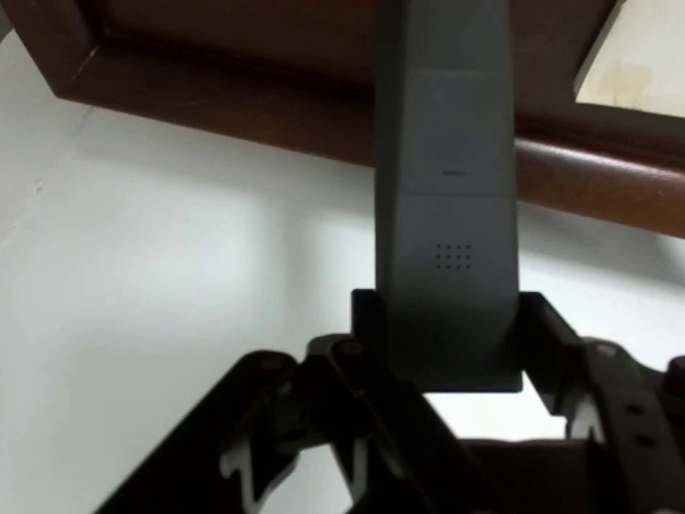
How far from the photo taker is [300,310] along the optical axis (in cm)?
39.3

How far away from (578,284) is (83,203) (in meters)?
0.403

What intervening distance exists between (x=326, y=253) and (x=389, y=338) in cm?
26.0

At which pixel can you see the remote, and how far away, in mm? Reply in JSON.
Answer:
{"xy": [454, 220], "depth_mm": 158}

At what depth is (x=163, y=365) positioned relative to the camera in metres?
0.378

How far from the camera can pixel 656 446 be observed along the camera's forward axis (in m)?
0.086

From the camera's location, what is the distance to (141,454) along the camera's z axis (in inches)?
13.85

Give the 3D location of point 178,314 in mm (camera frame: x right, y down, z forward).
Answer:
(-123, 43, 394)

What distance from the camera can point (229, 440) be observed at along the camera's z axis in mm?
93

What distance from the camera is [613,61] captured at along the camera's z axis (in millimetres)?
236

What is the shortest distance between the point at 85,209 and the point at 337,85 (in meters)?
0.261

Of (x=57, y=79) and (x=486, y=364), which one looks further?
(x=57, y=79)

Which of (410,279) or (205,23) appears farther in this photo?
(205,23)

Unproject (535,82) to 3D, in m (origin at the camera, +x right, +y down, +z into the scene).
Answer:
(0.096, -0.087, 0.261)

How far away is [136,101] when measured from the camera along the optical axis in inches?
12.13

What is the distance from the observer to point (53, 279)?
1.342 ft

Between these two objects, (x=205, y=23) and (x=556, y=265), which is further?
(x=556, y=265)

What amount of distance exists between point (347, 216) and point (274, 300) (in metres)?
0.091
